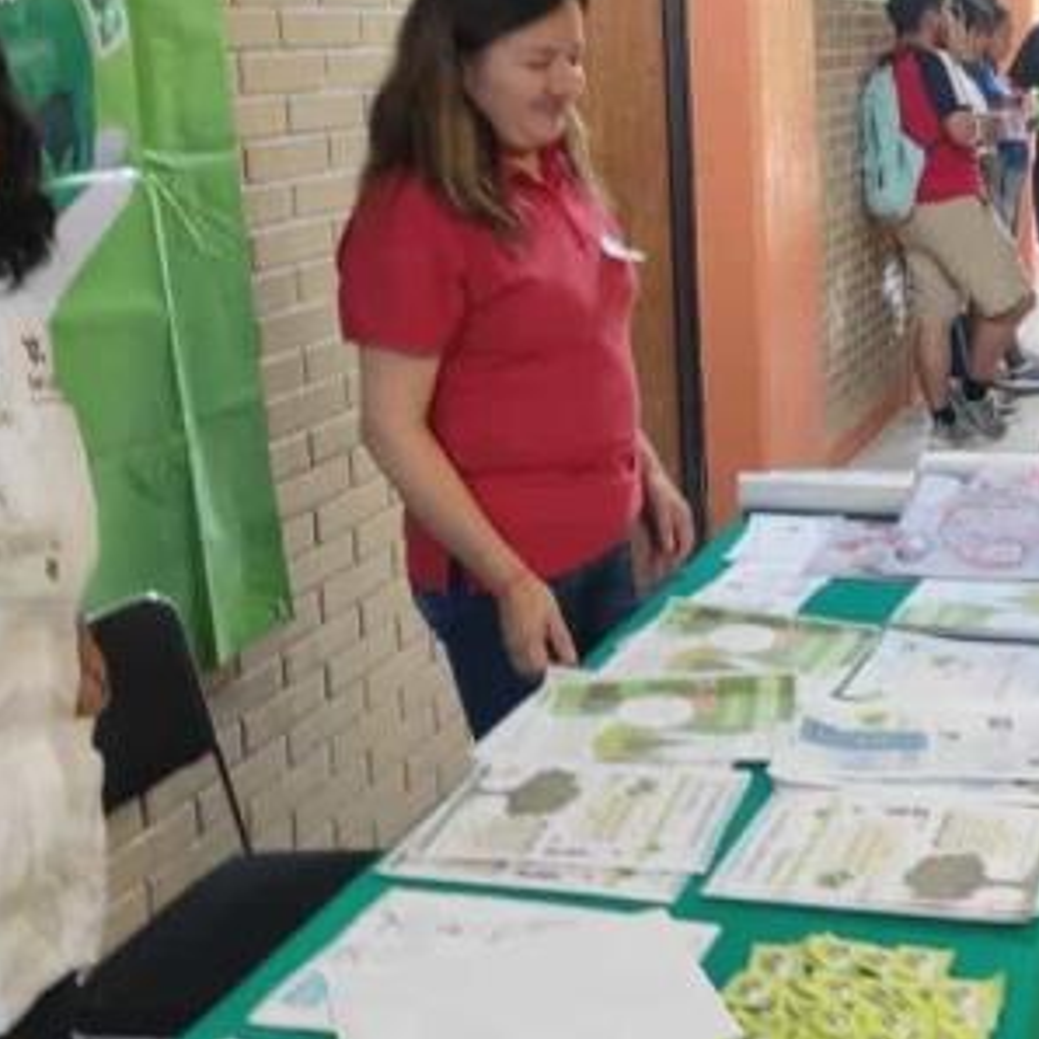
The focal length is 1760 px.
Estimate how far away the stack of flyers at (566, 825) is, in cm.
155.3
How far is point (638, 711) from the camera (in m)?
1.775
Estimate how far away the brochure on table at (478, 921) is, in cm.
139.6
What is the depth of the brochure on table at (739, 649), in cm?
197.9
